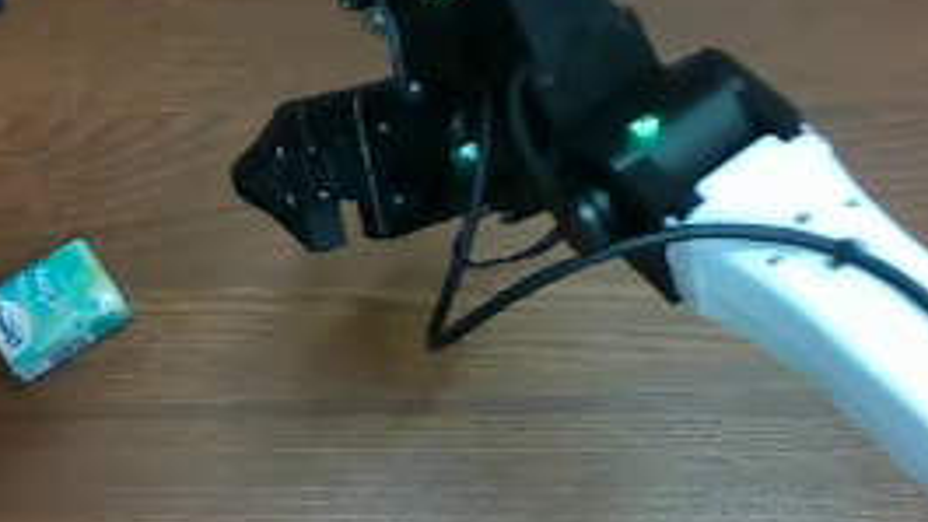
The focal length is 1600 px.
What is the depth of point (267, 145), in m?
0.727
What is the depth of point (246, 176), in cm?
75.8
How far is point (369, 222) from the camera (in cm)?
70.2
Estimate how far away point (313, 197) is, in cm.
69.8
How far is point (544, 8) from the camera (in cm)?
60.1
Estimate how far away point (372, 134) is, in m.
0.694
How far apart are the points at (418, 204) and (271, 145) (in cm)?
7.3
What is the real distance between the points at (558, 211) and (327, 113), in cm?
14.9
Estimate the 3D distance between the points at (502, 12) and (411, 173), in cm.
11.5
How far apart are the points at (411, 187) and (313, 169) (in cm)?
4.5
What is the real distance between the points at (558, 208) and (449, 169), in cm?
10.5
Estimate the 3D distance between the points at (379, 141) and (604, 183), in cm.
15.1
